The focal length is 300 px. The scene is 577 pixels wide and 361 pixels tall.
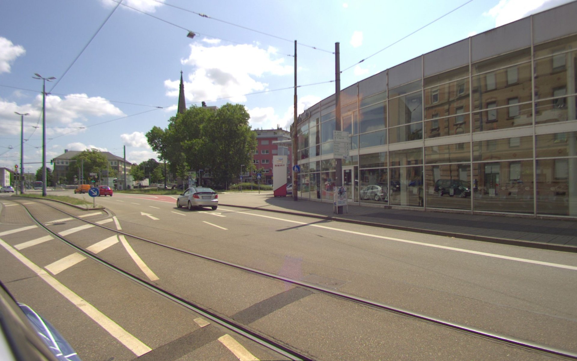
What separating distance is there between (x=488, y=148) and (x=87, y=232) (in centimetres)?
1545

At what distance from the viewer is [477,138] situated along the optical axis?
39.5 feet

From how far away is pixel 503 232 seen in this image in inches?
321

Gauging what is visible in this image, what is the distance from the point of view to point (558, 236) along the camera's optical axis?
294 inches

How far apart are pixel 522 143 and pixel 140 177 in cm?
6479

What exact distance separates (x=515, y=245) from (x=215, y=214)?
1228 cm

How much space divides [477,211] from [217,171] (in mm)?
60951

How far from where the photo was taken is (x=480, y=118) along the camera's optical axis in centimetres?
1314

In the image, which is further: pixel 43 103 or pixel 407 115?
pixel 43 103

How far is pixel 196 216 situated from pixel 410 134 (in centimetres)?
1237

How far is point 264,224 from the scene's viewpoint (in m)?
11.4

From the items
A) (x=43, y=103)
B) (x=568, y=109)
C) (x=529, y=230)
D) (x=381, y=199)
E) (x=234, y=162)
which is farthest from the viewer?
(x=234, y=162)

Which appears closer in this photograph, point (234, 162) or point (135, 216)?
point (135, 216)

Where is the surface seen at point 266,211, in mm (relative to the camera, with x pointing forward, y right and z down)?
(17803, -1034, 1818)

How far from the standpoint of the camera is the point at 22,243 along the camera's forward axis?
7610mm

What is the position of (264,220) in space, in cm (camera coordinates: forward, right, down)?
(1261, -84, 169)

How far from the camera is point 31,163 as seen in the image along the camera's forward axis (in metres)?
52.9

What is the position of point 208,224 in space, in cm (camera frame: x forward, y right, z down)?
(1123, -283, 165)

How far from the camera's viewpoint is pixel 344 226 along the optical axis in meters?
10.9

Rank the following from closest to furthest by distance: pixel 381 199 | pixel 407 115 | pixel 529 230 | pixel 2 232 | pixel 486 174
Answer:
pixel 529 230 < pixel 2 232 < pixel 407 115 < pixel 381 199 < pixel 486 174

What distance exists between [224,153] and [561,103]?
57.7 m

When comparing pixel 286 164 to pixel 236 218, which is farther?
pixel 286 164

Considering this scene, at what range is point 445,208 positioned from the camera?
1308 cm
